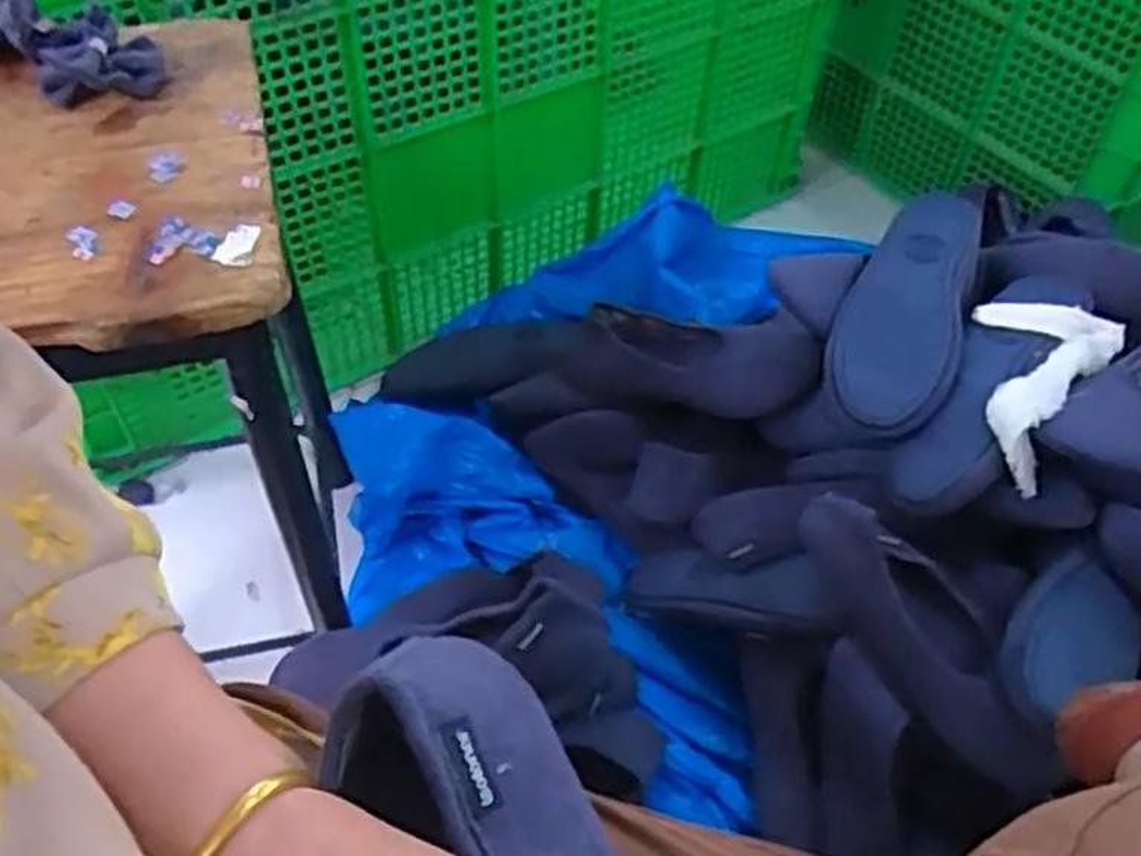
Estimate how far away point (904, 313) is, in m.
0.81
